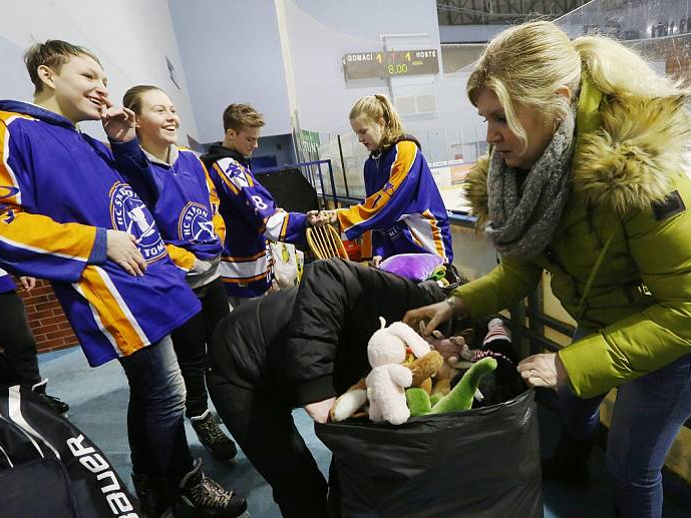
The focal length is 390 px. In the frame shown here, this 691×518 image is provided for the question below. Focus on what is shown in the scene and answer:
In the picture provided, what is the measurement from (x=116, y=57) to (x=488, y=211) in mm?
3833

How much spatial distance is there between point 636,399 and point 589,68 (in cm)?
70

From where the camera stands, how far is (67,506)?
860mm

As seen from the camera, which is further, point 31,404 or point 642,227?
point 31,404

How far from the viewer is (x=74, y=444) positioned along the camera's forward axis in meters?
0.93

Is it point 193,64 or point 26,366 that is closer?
point 26,366

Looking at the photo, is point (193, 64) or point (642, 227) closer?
point (642, 227)

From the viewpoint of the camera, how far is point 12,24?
2038 mm

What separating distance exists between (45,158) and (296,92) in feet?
35.9

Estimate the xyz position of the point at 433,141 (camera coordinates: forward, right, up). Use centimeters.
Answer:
(883, 200, 265)

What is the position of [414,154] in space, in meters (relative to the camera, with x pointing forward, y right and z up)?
(1.83, 0.32, 0.49)

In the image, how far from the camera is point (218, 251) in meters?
1.68

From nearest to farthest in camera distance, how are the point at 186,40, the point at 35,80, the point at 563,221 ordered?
1. the point at 563,221
2. the point at 35,80
3. the point at 186,40

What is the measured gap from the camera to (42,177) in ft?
3.40

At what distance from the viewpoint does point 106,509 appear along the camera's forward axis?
911mm

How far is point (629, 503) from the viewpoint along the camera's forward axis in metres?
0.91

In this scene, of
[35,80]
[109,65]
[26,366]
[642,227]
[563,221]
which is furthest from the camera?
[109,65]

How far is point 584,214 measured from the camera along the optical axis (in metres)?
0.75

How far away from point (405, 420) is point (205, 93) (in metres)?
13.9

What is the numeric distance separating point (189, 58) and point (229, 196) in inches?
493

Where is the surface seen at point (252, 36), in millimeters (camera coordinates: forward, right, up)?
(12998, -3031, 7271)

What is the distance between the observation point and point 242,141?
6.68ft

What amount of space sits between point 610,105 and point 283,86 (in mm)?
14805
